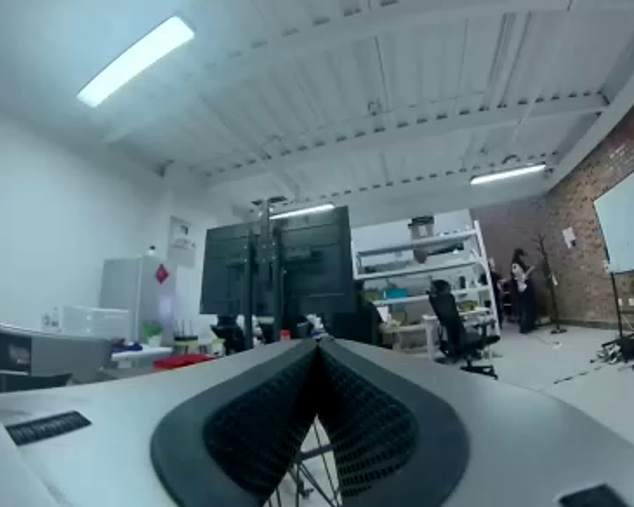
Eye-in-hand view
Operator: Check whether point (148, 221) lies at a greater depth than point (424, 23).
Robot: Yes
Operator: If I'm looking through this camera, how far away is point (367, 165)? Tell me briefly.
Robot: About 3.92 meters.
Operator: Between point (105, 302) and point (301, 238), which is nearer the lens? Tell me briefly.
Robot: Point (301, 238) sits closer.
